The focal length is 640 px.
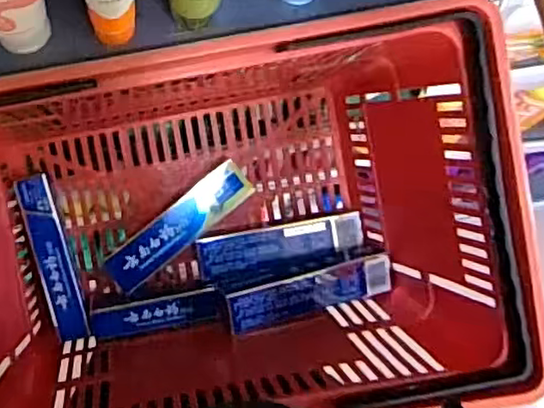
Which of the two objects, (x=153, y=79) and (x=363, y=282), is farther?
(x=363, y=282)

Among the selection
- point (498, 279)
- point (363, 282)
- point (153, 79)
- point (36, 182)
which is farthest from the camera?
point (363, 282)

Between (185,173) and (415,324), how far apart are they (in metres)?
0.29

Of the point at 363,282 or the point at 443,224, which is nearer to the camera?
the point at 443,224

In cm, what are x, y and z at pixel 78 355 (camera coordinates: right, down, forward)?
(-20.6, 16.2, 66.6)

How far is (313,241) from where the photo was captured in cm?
73.2

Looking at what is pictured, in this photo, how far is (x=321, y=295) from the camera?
2.306 ft

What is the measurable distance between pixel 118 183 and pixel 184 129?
0.10 metres

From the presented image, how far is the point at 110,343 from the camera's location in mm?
675

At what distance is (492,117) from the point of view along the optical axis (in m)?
0.53

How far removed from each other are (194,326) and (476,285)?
276mm

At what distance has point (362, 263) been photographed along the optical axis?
2.349 ft

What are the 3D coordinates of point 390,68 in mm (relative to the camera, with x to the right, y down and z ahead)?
(109, -130, 635)

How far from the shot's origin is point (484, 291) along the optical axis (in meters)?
0.60

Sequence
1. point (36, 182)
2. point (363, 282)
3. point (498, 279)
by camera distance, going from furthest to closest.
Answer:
1. point (363, 282)
2. point (36, 182)
3. point (498, 279)

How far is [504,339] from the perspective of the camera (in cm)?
59.5

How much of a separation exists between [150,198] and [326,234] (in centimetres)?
19.9

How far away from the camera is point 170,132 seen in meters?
0.71

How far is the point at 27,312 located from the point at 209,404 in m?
0.23

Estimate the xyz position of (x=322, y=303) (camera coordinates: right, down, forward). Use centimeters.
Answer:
(4.8, 10.3, 70.1)

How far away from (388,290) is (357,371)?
6.18 inches

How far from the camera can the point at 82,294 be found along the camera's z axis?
68.0 centimetres
